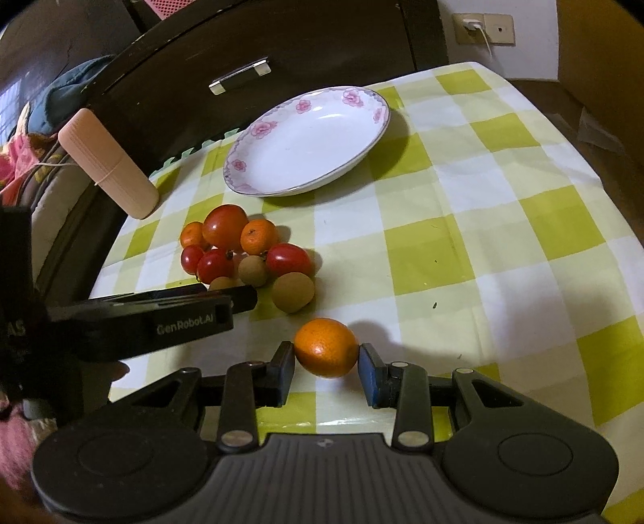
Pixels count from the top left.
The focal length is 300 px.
What is the true 3D distance from the separate orange at pixel (325, 344) to the pink ribbed case at pixel (104, 171)? Measure in cm. Round it. -> 36
Estimate the separate orange at pixel (325, 344)'s real width, not how big it looks in the image. Measure in cm. Round it. -> 3
Depth-wise, which is further back, the separate orange at pixel (325, 344) or the white floral bowl? -> white floral bowl
